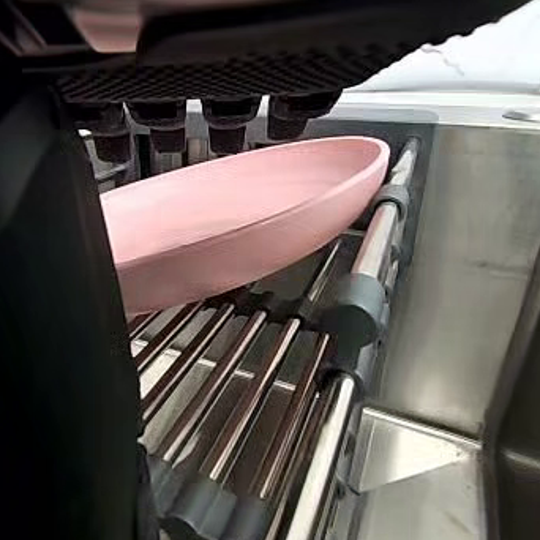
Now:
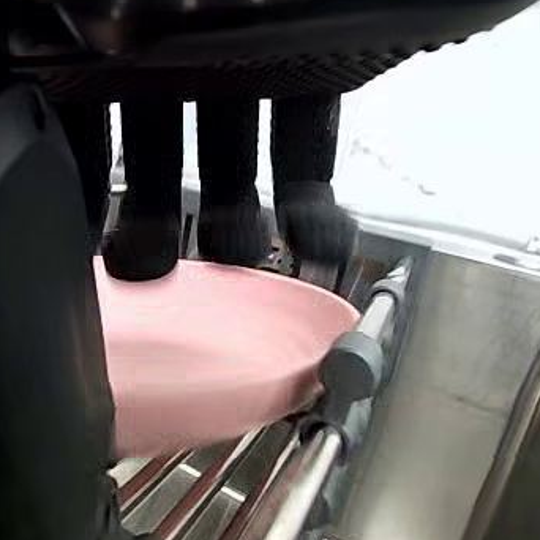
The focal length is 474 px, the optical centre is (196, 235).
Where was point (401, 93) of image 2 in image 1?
out of view
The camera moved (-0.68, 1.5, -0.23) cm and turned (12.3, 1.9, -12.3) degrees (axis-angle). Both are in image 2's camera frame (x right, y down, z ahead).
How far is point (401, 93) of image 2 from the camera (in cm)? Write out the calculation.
Match in image 1: out of view, so can't triangulate
Depth by eye ≈ 40.9 cm
